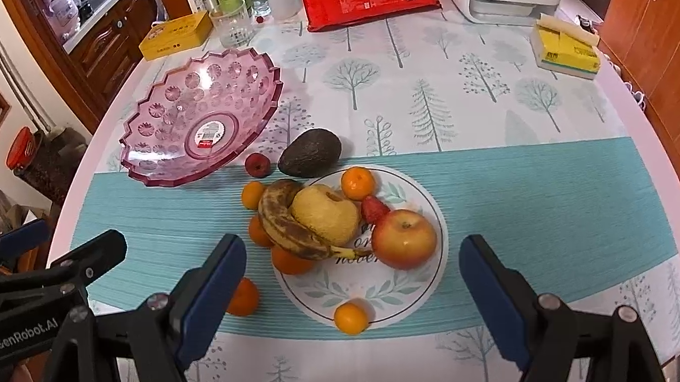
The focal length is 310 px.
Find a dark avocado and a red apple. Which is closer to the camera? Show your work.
Dark avocado: at (309, 153), depth ≈ 36.8 cm
Red apple: at (404, 239), depth ≈ 28.5 cm
Depths: 28.5 < 36.8
Closer to the camera: red apple
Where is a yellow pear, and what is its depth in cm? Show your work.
Location: (329, 214)
Edges: (299, 192), (357, 236)
Size in the image = √((357 − 299)² + (236 − 192)²) = 73 px
Physical size ≈ 7.6 cm
Depth = focal length × physical size / size in the image = 310 × 7.6 / 73 = 32.3 cm
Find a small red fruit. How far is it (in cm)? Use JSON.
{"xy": [256, 164], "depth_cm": 38.9}
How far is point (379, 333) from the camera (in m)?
0.28
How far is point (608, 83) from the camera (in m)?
0.47
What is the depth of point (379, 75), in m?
0.51
